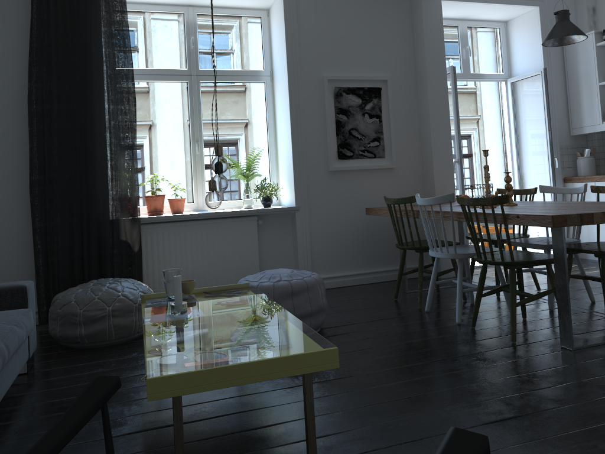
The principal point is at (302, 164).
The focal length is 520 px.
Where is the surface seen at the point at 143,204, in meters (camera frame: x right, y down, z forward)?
(-1.46, 0.36, 4.78)

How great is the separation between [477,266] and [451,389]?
3.31 meters

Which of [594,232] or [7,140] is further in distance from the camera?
[594,232]

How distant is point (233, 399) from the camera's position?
7.64 feet

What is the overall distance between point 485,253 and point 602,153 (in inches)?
136

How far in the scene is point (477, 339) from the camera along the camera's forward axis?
301cm

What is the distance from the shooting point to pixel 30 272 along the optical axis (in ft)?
13.2

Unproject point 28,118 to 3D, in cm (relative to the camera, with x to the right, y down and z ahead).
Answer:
(-209, -35, 397)

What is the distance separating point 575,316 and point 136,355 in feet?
9.04

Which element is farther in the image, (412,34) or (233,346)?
(233,346)

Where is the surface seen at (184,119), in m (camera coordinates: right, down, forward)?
(-1.12, -0.43, 4.94)

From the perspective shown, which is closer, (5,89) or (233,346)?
(5,89)

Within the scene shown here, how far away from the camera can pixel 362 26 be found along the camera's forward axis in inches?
198

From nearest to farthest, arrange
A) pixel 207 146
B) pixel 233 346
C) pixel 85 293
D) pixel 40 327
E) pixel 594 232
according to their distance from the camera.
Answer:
pixel 85 293 → pixel 40 327 → pixel 207 146 → pixel 594 232 → pixel 233 346

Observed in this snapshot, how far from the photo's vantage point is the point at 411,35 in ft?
17.1

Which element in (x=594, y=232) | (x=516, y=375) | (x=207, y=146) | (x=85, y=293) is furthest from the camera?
(x=594, y=232)

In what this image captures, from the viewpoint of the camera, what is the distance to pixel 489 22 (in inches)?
239

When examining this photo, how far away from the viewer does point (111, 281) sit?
11.7 feet

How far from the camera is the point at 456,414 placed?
2.05 meters

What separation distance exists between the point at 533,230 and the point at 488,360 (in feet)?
46.0

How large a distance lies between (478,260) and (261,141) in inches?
104

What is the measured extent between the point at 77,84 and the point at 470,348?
3381mm

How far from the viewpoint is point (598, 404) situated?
6.78 feet
